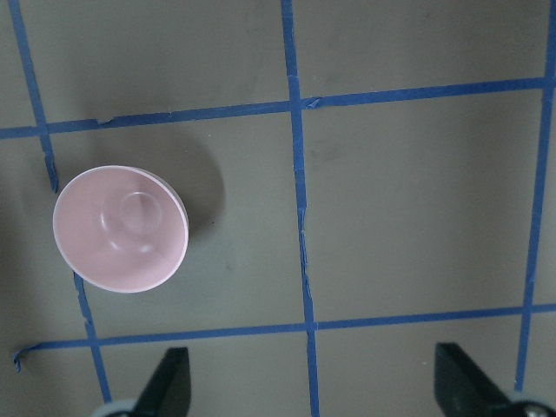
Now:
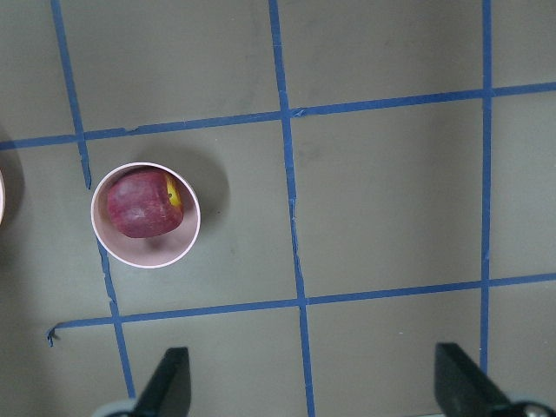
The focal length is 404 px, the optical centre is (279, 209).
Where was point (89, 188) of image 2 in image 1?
[55, 191]
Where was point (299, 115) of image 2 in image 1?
[312, 107]
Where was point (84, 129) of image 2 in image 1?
[47, 120]
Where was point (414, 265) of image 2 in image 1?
[445, 288]
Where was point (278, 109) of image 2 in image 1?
[287, 98]
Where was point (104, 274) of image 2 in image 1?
[78, 292]
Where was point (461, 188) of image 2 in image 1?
[508, 198]
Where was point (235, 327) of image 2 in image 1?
[232, 353]
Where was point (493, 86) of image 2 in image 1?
[555, 74]
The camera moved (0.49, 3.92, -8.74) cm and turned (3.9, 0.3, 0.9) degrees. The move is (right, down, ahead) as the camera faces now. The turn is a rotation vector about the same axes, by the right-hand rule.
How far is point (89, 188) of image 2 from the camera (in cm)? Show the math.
Same point in image 1: (55, 191)
Lens distortion: small
Without the rotation = (55, 191) rotated by (-3.9, -0.3, -0.9) degrees = (52, 222)
Parallax in x = 52 - 89 = -37 px
Pixels from centre = 52 - 279 = -227 px
Depth = (focal length * move right - pixels from centre * move ahead) / parallax = (404 * 0.49 - (-227) * (-8.74)) / (-37) = (197.96 - 1983.98) / (-37) = -1786.02 / (-37) = 48.3 cm
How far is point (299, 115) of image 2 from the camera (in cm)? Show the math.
Same point in image 1: (312, 107)
Lens distortion: small
Without the rotation = (312, 107) rotated by (-3.9, -0.3, -0.9) degrees = (308, 135)
Parallax in y = 135 - 115 = 20 px
Pixels from centre = 135 - 209 = -74 px
Depth = (focal length * move down - pixels from centre * move ahead) / parallax = (404 * 3.92 - (-74) * (-8.74)) / 20 = (1583.68 - 646.76) / 20 = 936.92 / 20 = 46.8 cm
